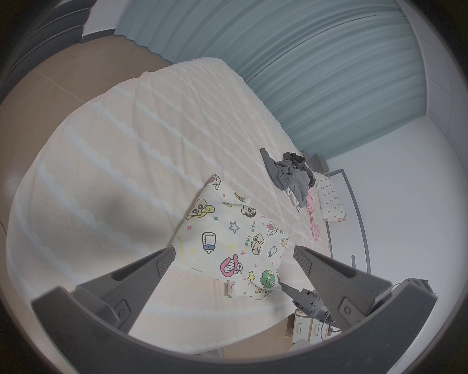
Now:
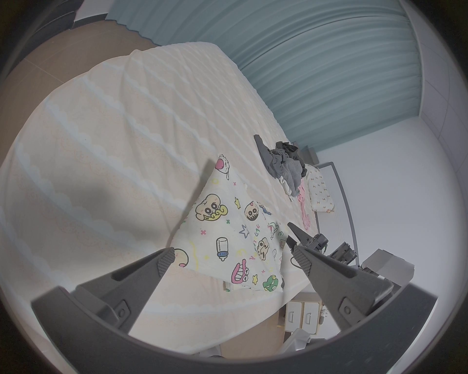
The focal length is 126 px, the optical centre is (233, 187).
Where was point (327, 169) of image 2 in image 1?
[337, 177]
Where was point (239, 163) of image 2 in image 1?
[244, 178]
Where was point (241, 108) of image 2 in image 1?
[247, 122]
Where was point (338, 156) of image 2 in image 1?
[348, 163]
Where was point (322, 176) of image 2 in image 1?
[333, 184]
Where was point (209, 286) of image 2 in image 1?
[212, 292]
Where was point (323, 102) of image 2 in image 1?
[330, 109]
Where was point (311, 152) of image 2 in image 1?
[320, 160]
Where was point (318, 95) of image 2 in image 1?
[325, 103]
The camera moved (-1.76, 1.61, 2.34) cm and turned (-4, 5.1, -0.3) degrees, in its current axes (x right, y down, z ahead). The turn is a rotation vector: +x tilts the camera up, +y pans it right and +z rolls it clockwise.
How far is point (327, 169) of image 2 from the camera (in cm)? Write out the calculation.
Match in image 1: (337, 177)
Lens distortion: too large to triangulate
Estimated depth ≈ 159.3 cm
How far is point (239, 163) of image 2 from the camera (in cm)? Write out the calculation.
Match in image 1: (244, 178)
Lens distortion: small
Corrected for the turn = (244, 178) rotated by (4, -5.1, 0.3) degrees = (233, 169)
Shift in x = 233 - 239 = -6 px, too small to triangulate
Estimated depth ≈ 36.3 cm
